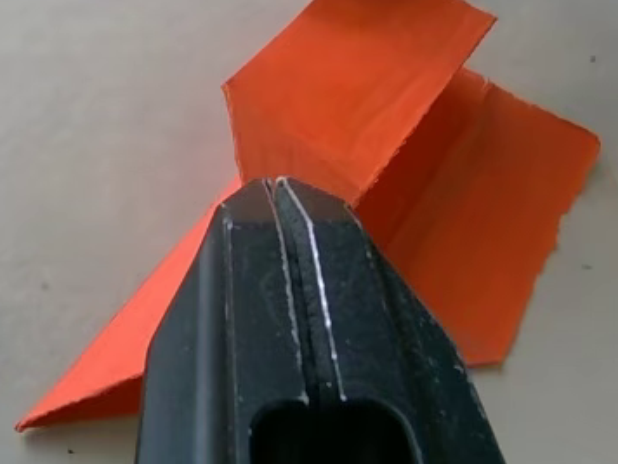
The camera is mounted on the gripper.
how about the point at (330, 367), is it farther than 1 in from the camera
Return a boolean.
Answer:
True
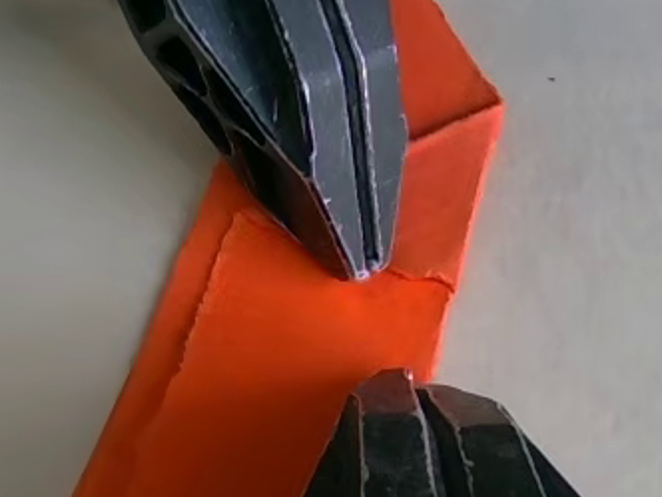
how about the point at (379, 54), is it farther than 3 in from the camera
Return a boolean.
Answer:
True
